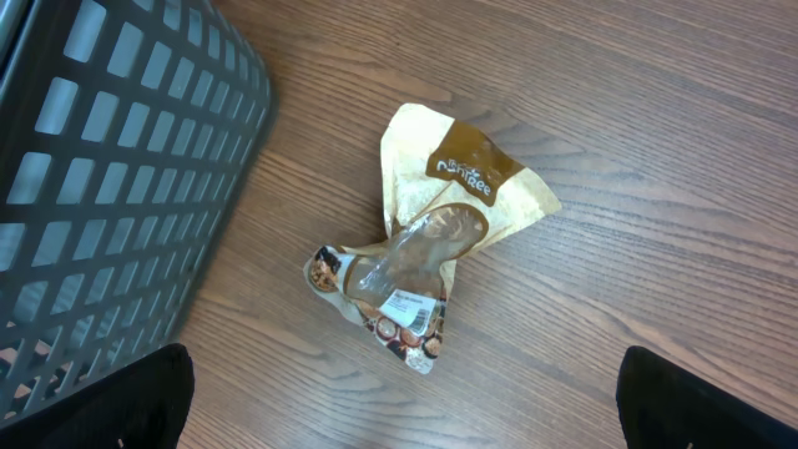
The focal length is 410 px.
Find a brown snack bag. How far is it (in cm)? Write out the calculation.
Location: (464, 197)
Edges: (353, 322), (492, 142)
Span in the image = √((492 − 353)² + (322 − 142)²) = 227 px
Physical span ≈ 19.2 cm
Depth = focal length × physical span ÷ span in the image = 410 × 19.2 ÷ 227 = 34.7 cm
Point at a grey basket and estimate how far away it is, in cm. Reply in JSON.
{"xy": [140, 110], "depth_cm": 24.0}
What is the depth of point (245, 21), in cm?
41.6
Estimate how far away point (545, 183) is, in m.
0.345
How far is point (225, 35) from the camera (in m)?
0.281
